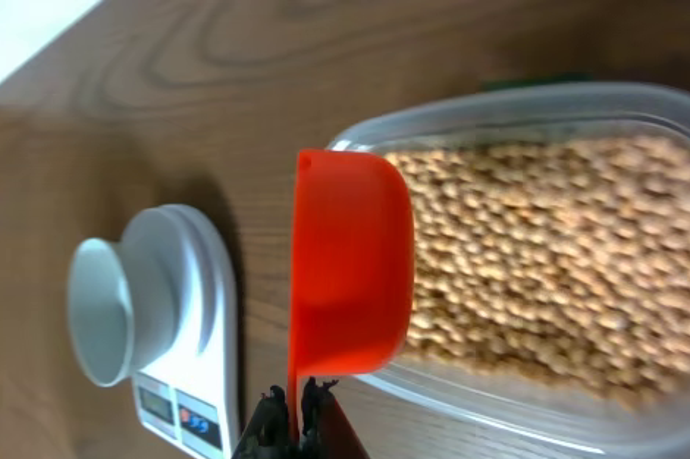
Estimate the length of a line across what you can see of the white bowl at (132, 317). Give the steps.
True span ~ 9.9 cm
Opposite edges: (121, 250), (121, 380)
Span in the image = 380 - 250 = 130 px
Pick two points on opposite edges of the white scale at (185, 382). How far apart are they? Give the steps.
True span ~ 22.3 cm
Opposite edges: (173, 204), (192, 454)
Span in the image = sqrt((192 - 173)**2 + (454 - 204)**2) = 251 px
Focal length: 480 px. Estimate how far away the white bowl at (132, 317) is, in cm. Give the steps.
Depth = focal length * true span / span in the image = 480 * 9.9 / 130 = 36.6 cm
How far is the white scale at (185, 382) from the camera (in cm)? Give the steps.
Depth = focal length * true span / span in the image = 480 * 22.3 / 251 = 42.6 cm
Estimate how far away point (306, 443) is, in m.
0.073
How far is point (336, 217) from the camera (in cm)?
9.8
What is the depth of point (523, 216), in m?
0.186
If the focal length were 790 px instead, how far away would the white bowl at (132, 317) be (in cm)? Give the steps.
Depth = focal length * true span / span in the image = 790 * 9.9 / 130 = 60.2 cm
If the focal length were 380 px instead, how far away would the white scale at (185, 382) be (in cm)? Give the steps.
Depth = focal length * true span / span in the image = 380 * 22.3 / 251 = 33.8 cm
